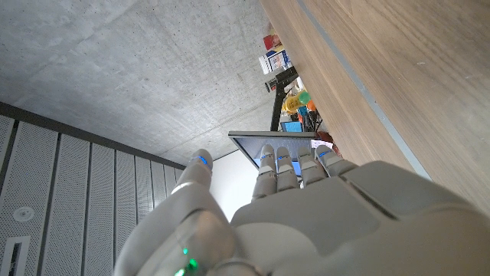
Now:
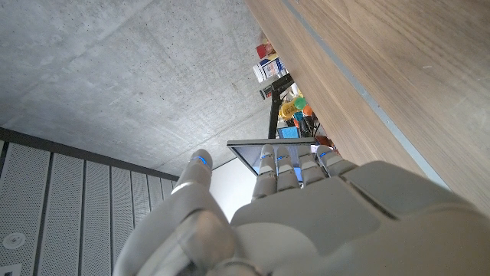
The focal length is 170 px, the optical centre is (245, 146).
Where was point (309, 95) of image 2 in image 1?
[312, 90]
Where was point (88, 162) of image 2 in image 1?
[94, 144]
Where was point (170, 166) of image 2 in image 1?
[173, 154]
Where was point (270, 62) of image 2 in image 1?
[276, 54]
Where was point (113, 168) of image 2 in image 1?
[118, 152]
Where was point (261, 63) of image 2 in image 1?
[267, 54]
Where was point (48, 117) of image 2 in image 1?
[56, 98]
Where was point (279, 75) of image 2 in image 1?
[285, 67]
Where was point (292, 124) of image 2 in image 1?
[296, 119]
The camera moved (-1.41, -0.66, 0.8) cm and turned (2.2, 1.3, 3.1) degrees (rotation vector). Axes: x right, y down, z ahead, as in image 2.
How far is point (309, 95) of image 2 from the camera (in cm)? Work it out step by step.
Same point in image 1: (312, 90)
Lens distortion: small
Without the rotation = (312, 90) rotated by (-2.2, -1.3, -3.1) degrees = (304, 94)
Disparity in x = 304 − 309 = -5 px, too small to triangulate
Estimated depth ≈ 54.6 cm
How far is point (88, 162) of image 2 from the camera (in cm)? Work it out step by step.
Same point in image 1: (94, 144)
Lens distortion: small
Without the rotation = (94, 144) rotated by (-2.2, -1.3, -3.1) degrees = (87, 159)
Disparity in y = 159 − 162 = -3 px, too small to triangulate
Estimated depth ≈ 138.0 cm
